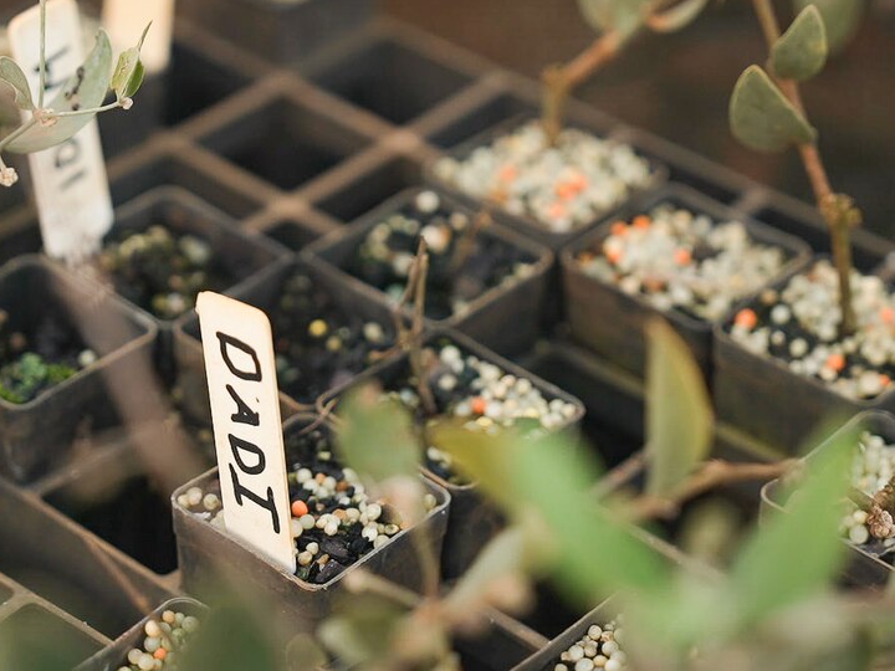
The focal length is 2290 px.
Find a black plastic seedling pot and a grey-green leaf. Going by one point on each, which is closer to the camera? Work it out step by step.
Black plastic seedling pot: pixel (287, 588), depth ≈ 44.9 cm
Grey-green leaf: pixel (797, 539), depth ≈ 32.2 cm
Depths: 32.2 < 44.9
Closer to the camera: grey-green leaf
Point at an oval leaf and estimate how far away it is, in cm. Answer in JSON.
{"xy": [674, 411], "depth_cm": 34.2}
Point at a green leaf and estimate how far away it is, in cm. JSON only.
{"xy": [559, 507], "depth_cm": 32.4}
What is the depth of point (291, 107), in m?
0.655
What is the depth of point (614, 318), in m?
0.552
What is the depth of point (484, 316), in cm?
54.5
